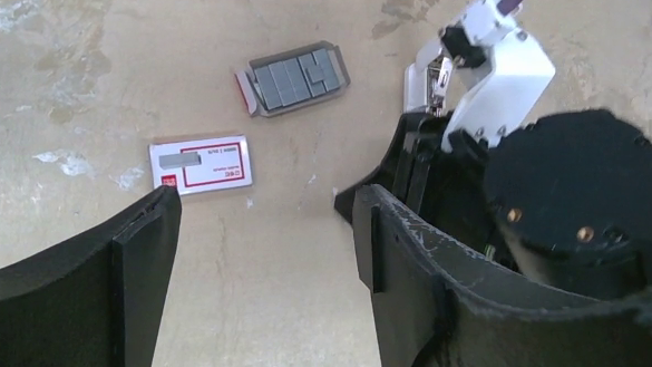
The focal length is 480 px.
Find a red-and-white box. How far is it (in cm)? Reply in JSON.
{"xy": [203, 165], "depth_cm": 33.5}
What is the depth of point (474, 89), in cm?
25.0
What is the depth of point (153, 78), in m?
0.350
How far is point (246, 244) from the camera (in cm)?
35.2
